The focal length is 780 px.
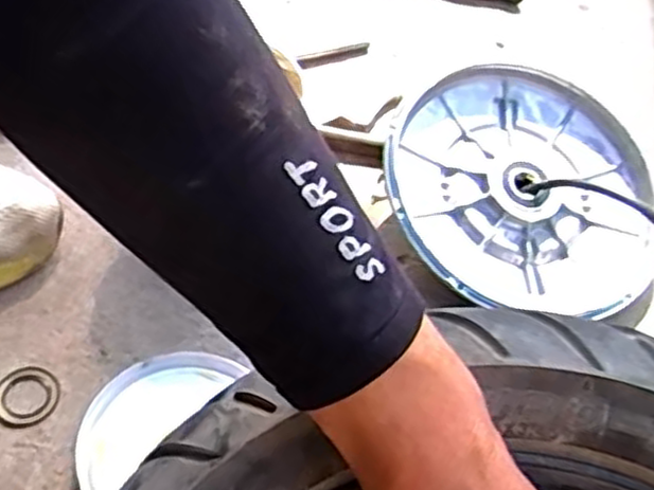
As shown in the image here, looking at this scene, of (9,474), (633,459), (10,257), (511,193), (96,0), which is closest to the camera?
(96,0)

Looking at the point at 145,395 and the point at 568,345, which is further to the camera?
the point at 145,395

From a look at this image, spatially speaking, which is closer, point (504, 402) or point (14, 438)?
point (504, 402)

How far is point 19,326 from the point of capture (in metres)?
0.522

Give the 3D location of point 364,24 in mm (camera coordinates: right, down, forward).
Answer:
(36, -211, 747)

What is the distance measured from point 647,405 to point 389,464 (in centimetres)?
11.1

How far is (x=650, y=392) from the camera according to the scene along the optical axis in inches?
11.42

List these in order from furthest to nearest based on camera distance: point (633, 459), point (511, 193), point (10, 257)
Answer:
1. point (511, 193)
2. point (10, 257)
3. point (633, 459)

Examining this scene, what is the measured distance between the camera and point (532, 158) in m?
0.628

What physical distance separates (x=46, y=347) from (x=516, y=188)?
361 millimetres

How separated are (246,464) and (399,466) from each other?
77 mm

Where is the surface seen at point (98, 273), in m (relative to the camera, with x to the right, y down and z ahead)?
(-0.164, 0.021, 0.554)

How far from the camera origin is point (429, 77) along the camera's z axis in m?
0.750

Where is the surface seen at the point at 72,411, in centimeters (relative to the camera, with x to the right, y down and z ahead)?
(-16.1, 10.5, 48.8)

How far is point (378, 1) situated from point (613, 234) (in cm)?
34.2

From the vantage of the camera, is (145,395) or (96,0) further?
(145,395)

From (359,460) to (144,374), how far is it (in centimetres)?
28.0

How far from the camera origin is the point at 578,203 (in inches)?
23.86

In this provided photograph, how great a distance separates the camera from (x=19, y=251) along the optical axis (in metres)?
0.520

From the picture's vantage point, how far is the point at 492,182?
0.598 metres

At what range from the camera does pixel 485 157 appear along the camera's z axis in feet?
2.003

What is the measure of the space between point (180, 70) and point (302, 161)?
44mm

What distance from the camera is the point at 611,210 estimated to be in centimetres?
61.0
